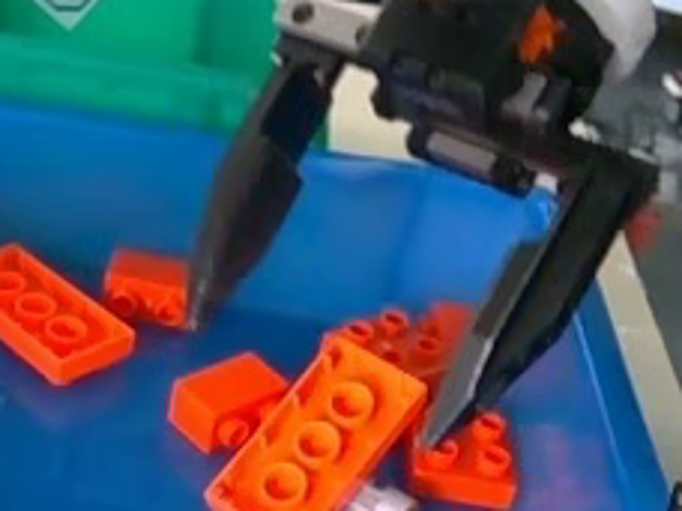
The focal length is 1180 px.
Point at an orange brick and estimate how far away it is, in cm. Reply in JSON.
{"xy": [321, 443], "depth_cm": 31.6}
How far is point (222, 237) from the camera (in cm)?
31.9
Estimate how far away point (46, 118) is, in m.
0.372
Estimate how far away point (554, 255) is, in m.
0.276
